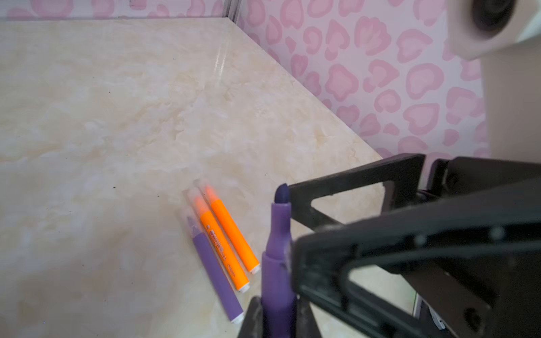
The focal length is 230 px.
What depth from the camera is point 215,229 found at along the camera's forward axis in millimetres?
270

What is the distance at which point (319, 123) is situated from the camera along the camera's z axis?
53.0 centimetres

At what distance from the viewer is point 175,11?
579mm

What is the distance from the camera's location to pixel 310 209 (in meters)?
0.124

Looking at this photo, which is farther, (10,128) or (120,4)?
(120,4)

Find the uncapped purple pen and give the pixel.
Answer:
(278, 258)

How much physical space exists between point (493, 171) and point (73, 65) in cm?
48.4

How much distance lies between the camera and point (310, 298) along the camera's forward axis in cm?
6.2

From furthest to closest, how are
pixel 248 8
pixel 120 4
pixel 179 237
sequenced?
pixel 248 8 > pixel 120 4 > pixel 179 237

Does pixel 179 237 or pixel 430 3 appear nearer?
pixel 179 237

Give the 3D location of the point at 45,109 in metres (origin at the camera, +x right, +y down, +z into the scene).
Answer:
(-0.279, -0.069, 0.295)

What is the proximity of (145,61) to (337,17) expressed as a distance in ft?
1.425

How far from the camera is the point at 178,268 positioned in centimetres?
24.4

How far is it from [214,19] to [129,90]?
37.2 centimetres

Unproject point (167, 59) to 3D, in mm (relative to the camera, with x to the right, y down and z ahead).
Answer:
(-194, -194, 448)

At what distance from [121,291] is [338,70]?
608mm

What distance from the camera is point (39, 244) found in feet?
0.702

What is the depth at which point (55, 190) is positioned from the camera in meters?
0.245
